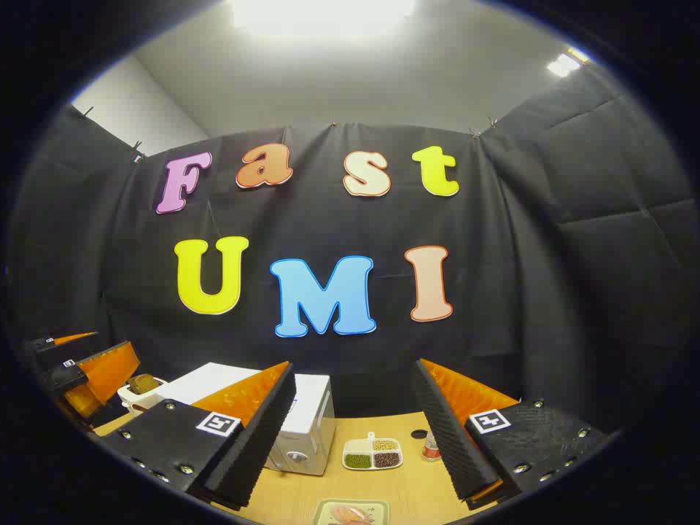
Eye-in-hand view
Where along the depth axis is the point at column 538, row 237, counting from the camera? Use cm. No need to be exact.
57 cm.
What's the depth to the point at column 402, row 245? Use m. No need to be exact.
0.76 m.
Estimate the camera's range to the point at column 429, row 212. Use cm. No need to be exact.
78 cm.
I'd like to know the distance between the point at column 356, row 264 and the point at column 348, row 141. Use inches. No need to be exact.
23 in.
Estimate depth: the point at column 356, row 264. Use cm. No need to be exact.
74 cm.
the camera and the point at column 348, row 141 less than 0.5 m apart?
No.
